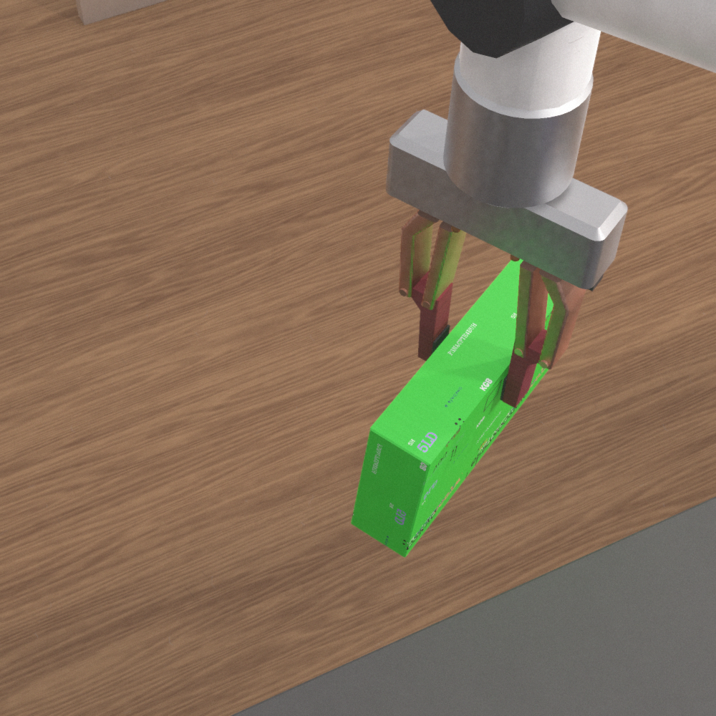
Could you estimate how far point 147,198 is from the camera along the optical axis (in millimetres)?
2395

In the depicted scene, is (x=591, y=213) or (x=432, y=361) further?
(x=432, y=361)

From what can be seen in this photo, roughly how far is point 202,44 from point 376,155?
1.408 feet

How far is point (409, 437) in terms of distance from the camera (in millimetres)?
754

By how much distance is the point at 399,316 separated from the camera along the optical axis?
2.23 meters

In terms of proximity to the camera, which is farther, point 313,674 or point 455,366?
point 313,674

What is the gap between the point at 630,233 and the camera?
7.660ft

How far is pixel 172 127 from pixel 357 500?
70.40 inches

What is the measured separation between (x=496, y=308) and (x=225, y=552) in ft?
3.99

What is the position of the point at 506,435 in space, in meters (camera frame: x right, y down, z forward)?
(0.211, 0.111, 2.085)

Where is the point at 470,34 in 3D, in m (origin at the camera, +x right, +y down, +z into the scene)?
(0.047, -0.134, 0.609)

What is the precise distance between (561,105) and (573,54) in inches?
1.07

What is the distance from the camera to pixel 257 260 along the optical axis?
230.5 centimetres

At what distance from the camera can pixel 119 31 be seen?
2.67 m

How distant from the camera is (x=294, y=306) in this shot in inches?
88.34

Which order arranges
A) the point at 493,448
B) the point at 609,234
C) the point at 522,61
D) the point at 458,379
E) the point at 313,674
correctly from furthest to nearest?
the point at 493,448 > the point at 313,674 > the point at 458,379 > the point at 609,234 > the point at 522,61

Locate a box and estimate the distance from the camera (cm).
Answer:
(442, 421), 76.3 cm

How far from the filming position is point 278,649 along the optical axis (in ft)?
6.15
